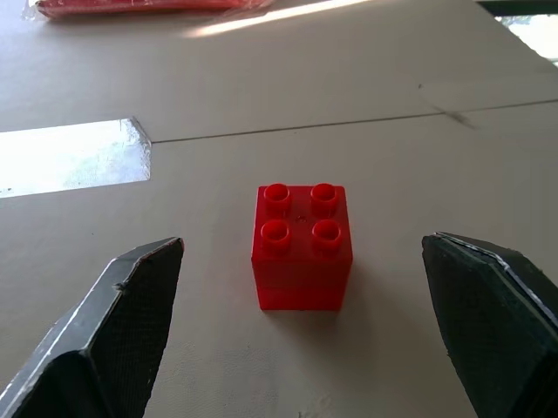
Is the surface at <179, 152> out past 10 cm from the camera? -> yes
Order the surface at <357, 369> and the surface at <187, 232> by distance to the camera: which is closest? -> surface at <357, 369>
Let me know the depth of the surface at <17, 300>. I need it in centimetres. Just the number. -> 14.2
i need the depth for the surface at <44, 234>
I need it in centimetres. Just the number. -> 16.4
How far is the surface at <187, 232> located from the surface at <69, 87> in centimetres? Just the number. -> 18.0
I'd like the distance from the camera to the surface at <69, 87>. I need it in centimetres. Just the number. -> 25.7
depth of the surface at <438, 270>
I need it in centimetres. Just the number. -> 9.0
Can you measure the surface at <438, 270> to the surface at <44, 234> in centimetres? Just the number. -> 17.0
